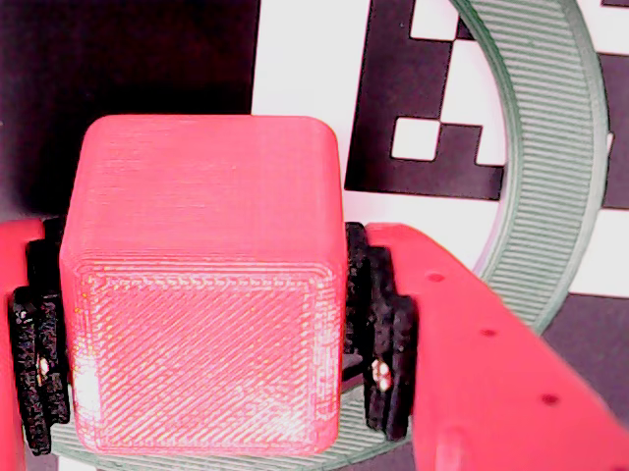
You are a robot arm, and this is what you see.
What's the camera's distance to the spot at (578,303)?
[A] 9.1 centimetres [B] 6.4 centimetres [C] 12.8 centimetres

A

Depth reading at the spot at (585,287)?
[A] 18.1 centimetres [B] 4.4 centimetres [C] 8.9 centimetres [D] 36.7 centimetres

C

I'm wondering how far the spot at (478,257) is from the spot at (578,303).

1.6 centimetres

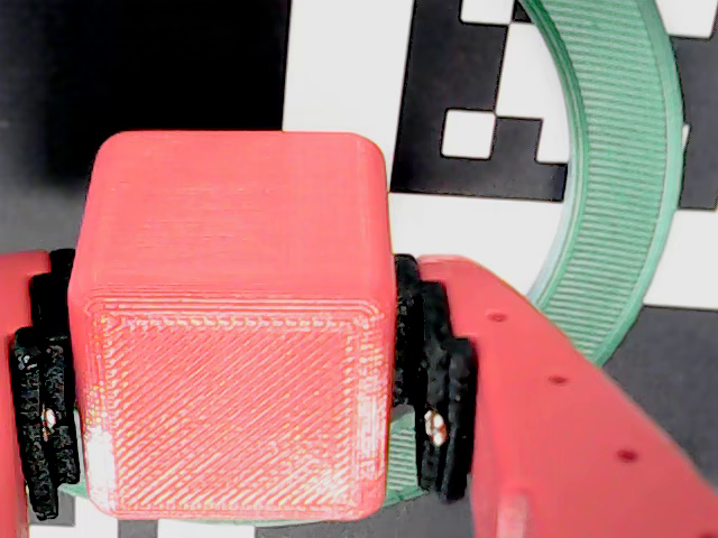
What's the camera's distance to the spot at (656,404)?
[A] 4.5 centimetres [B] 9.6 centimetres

B

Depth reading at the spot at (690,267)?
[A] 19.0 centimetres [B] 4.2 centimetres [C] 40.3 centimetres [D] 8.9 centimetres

D

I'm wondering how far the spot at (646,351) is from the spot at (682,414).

1.1 centimetres

